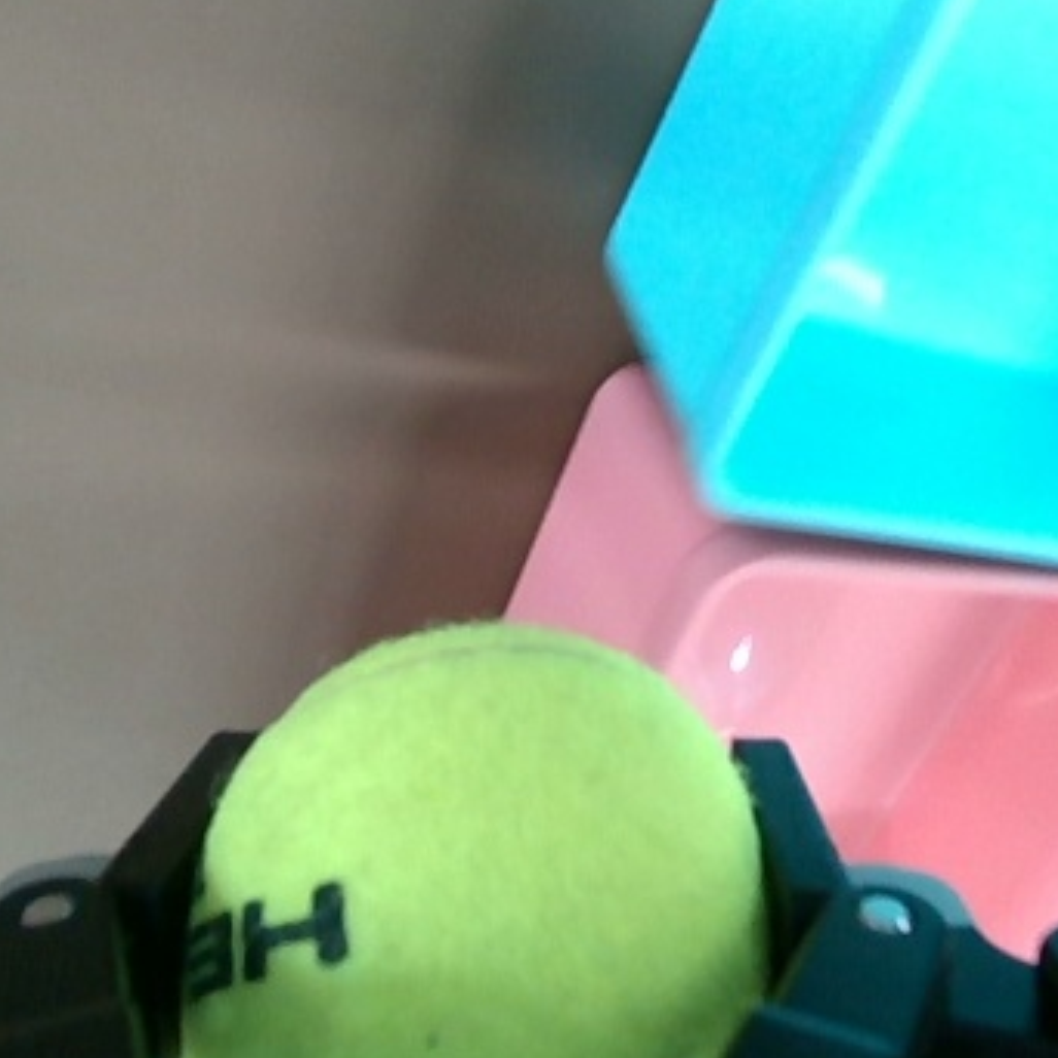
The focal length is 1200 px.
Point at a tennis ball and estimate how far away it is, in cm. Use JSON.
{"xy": [487, 877], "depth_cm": 11.3}
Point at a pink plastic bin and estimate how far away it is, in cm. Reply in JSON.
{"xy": [1016, 737], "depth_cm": 47.8}
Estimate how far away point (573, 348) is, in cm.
33.2
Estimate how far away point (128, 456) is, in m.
0.307
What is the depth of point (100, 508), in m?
0.313
